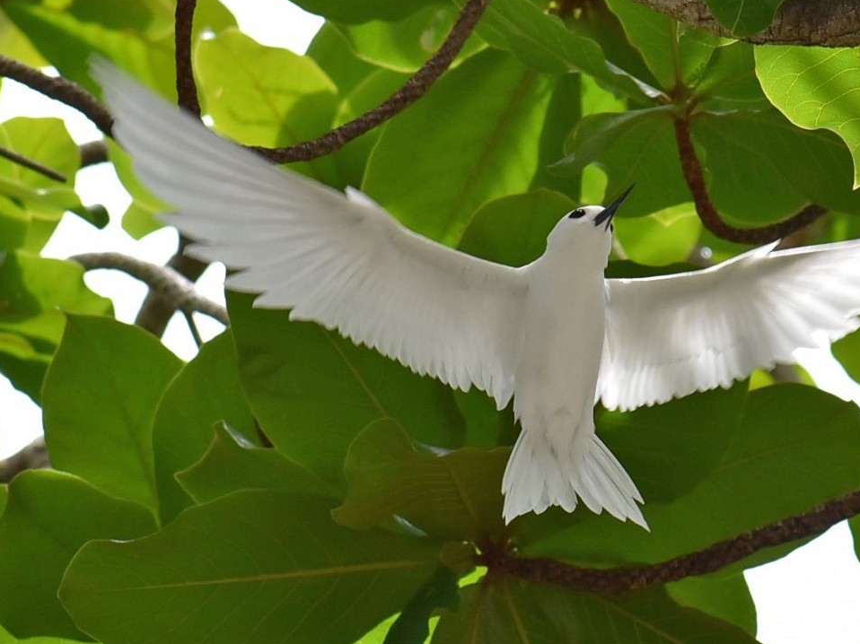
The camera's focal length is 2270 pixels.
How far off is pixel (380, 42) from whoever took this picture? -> ~2.10m
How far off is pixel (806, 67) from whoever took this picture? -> ~1.65m
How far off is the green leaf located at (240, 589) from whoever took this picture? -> ~1.65m
